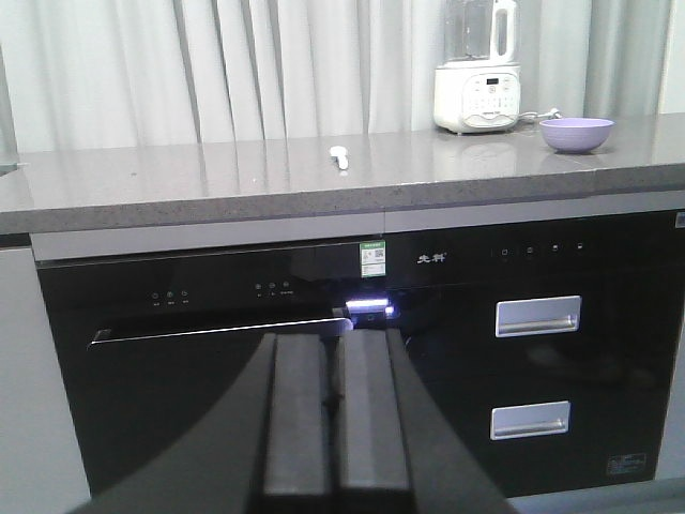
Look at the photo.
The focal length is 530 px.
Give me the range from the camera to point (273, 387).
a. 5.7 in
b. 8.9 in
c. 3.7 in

c

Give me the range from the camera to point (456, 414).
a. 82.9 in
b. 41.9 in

b

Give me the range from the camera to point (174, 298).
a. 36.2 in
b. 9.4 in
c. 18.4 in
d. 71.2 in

a

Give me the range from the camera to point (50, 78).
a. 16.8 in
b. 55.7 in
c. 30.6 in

b

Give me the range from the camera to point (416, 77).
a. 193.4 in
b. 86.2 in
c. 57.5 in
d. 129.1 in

c

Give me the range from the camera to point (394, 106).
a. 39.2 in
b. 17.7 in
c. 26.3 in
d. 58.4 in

d

